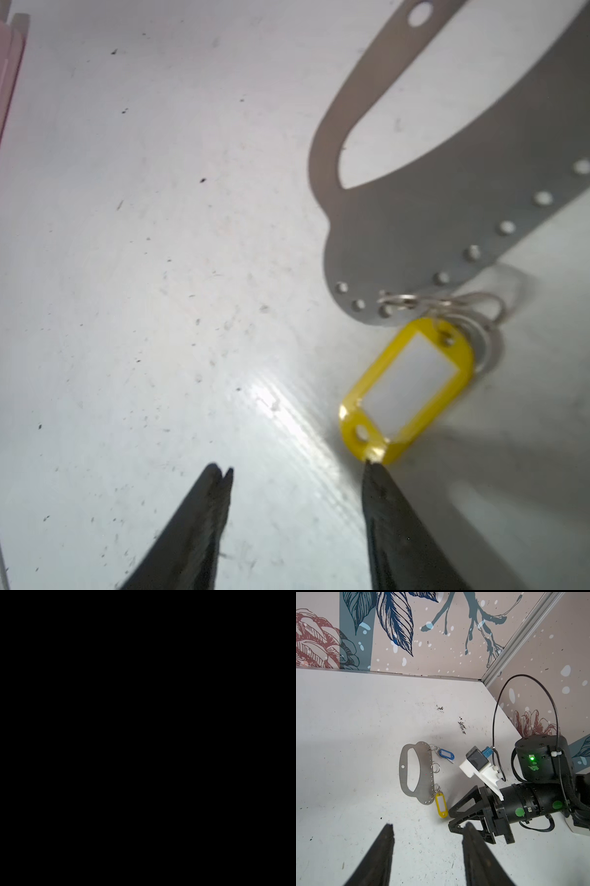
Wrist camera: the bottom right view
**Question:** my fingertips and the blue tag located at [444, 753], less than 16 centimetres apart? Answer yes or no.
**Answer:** no

